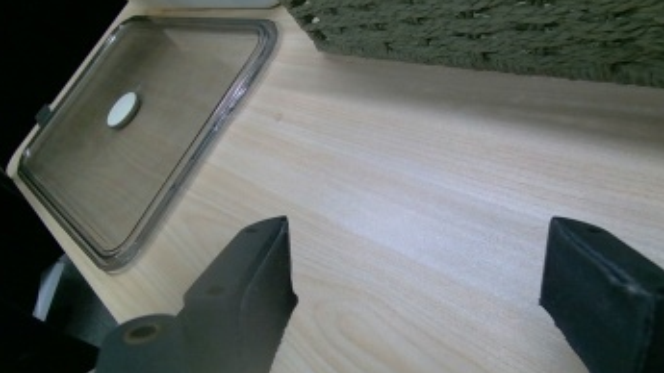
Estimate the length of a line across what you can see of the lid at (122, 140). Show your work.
Real span ≈ 20.5 cm
Edge pixels: (64, 226), (204, 19)
Span in pixels = sqrt((204 - 64)^2 + (226 - 19)^2) = 250 px
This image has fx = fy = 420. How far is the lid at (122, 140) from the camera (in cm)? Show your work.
Depth = focal length * real span / span in pixels = 420 * 20.5 / 250 = 34.4 cm
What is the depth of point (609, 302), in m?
0.074
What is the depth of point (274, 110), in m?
0.255
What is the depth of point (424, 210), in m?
0.171
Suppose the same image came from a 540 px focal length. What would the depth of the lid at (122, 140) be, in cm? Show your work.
Depth = focal length * real span / span in pixels = 540 * 20.5 / 250 = 44.3 cm
